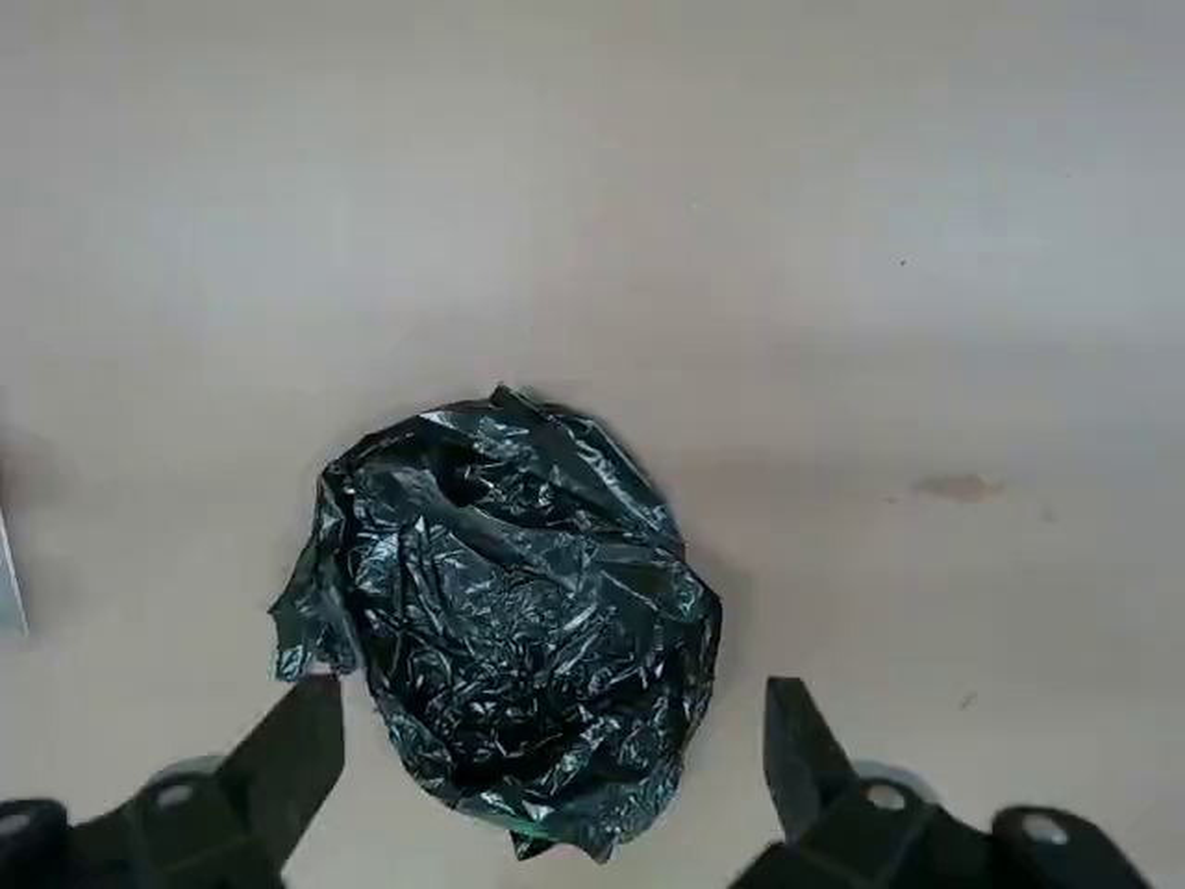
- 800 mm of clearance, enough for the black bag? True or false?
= true
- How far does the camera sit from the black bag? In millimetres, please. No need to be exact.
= 627
